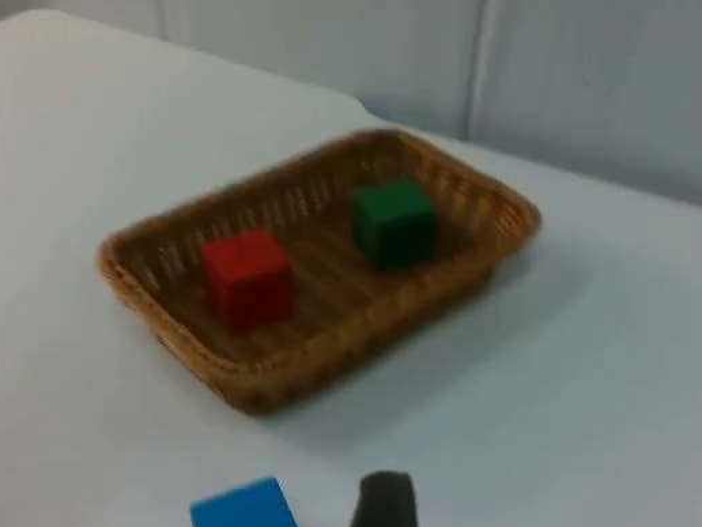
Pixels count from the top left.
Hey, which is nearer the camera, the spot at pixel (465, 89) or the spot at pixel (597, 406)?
That would be the spot at pixel (597, 406).
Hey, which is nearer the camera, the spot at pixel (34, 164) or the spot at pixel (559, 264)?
That would be the spot at pixel (559, 264).
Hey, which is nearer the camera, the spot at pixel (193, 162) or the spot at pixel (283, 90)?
That would be the spot at pixel (193, 162).
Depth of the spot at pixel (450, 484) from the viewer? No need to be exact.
Depth: 502 millimetres.
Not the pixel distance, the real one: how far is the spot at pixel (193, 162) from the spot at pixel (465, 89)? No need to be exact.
Around 276 millimetres, point to point.
